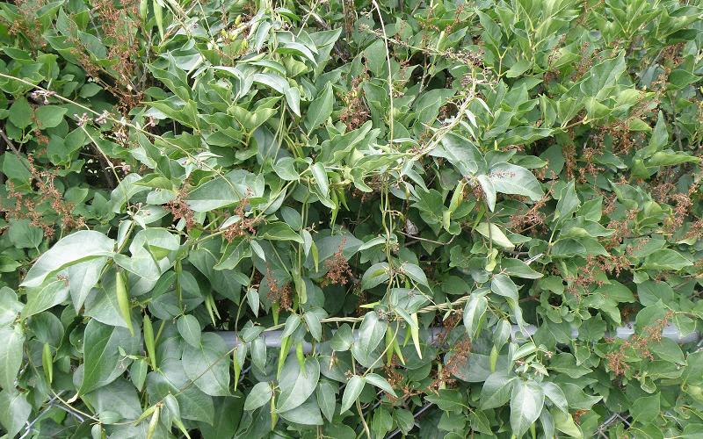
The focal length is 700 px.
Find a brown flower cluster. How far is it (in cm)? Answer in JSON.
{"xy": [636, 346], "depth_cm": 74.4}
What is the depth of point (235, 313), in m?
0.73
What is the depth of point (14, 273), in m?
0.72
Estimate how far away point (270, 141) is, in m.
0.68
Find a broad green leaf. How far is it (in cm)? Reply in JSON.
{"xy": [68, 255], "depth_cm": 56.0}
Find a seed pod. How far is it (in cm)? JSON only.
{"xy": [123, 300], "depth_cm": 56.7}
